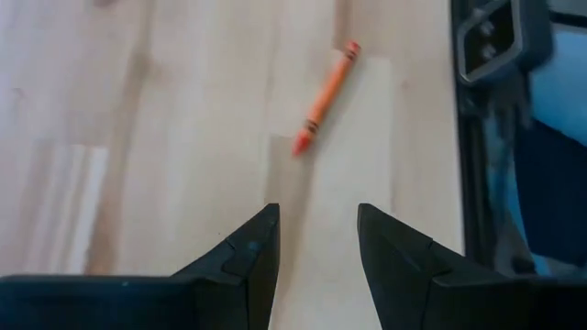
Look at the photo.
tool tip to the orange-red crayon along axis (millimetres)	98
